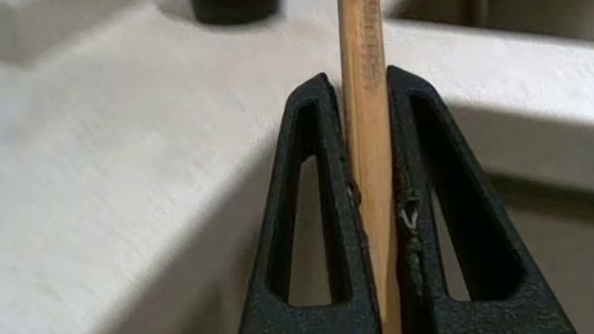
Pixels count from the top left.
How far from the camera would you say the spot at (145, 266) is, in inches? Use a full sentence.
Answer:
Measured from the camera, the spot at (145, 266) is 9.5 in away.
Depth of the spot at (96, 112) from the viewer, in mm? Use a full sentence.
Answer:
From where the picture was taken, the spot at (96, 112) is about 339 mm away.
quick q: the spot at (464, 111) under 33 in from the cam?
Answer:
Yes.
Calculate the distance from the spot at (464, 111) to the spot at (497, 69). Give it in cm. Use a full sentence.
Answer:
The distance of the spot at (464, 111) from the spot at (497, 69) is about 4.5 cm.
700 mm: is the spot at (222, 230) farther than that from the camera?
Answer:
No.
